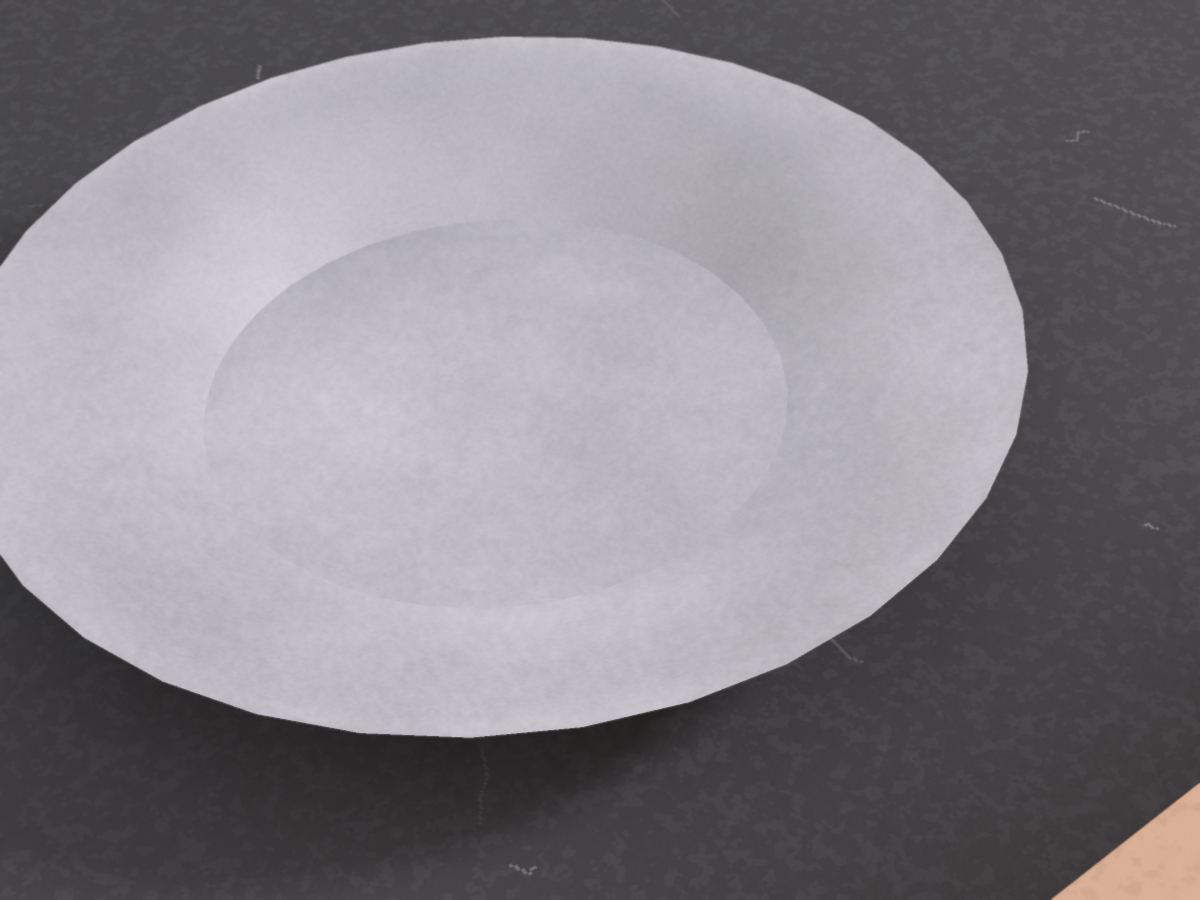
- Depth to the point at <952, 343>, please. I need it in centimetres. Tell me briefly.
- Roughly 35.1 cm.
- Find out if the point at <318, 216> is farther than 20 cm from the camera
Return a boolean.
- True
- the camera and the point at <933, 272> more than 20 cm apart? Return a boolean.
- True
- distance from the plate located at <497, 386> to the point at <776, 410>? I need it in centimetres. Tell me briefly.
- It's about 4.5 cm.
